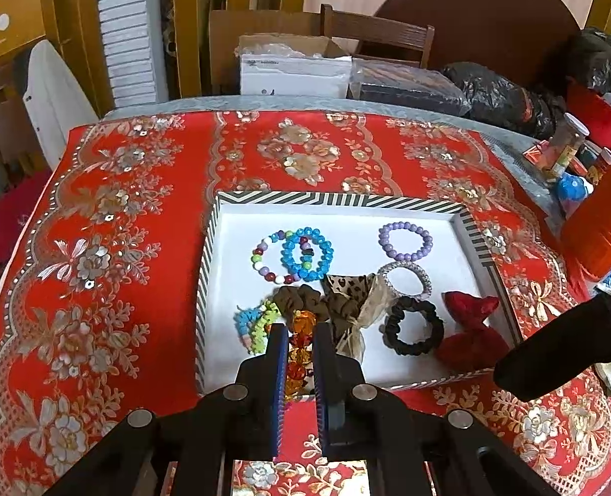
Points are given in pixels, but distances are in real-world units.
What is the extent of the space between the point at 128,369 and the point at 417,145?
0.565 m

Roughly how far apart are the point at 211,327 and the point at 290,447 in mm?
132

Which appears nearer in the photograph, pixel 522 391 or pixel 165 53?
pixel 522 391

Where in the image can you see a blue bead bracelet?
(306,255)

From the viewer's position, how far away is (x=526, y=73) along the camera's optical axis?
3.093ft

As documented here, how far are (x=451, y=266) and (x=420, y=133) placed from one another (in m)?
0.326

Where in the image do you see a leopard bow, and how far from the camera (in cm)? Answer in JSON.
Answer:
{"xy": [348, 300], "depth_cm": 28.3}

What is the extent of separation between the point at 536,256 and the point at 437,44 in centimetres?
94.3

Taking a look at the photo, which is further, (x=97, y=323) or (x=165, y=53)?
(x=165, y=53)

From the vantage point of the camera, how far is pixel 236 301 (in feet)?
0.978

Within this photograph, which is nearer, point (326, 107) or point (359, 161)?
point (359, 161)

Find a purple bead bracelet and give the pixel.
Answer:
[404, 240]

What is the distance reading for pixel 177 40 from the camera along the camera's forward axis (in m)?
0.795

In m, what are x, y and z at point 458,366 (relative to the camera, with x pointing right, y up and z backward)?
(0.153, -0.118, -0.267)

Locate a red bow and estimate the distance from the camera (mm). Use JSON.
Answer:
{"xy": [469, 325], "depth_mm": 295}

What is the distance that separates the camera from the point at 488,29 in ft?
2.733

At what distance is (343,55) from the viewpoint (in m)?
0.656

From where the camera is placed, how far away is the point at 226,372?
0.831 ft

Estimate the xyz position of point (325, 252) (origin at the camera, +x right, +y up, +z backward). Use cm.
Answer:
(2.2, -0.4, -34.5)

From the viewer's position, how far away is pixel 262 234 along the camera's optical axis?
353 mm

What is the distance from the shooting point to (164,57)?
944 mm

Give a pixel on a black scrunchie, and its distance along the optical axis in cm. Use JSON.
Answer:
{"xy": [413, 326], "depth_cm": 30.3}
